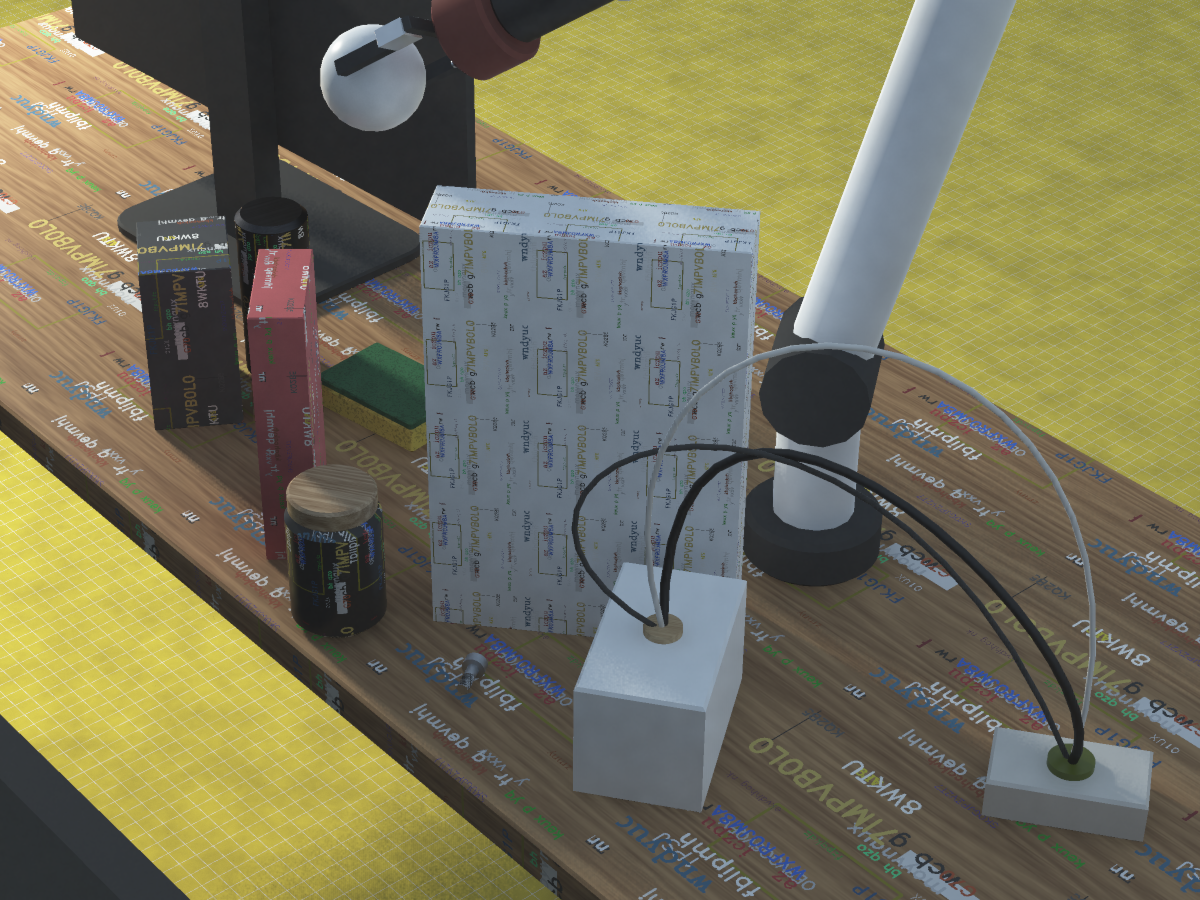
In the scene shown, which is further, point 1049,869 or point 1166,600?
point 1166,600

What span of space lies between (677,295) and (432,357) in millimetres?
160

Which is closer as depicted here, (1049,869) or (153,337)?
(1049,869)

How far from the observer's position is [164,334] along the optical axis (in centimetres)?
177.7

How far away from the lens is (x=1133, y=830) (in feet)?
4.808

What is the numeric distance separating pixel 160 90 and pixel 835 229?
3.048ft

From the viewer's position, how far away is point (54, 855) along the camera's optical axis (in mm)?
981

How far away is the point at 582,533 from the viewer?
5.183 ft

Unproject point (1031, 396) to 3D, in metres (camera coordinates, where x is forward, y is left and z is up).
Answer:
(3.172, -0.547, 0.068)

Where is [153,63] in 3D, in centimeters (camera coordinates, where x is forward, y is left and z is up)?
(207.2, 37.0, 32.0)

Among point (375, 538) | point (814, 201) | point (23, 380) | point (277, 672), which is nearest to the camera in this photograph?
point (375, 538)

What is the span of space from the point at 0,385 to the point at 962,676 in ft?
2.483

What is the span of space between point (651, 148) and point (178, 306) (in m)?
2.025

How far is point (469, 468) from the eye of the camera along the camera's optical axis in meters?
1.565

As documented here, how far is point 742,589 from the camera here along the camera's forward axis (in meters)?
1.538

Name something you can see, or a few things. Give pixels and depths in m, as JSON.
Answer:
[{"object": "monitor", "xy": [287, 108], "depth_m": 1.955}]

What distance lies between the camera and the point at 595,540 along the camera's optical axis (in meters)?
1.581

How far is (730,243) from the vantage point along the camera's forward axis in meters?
1.458
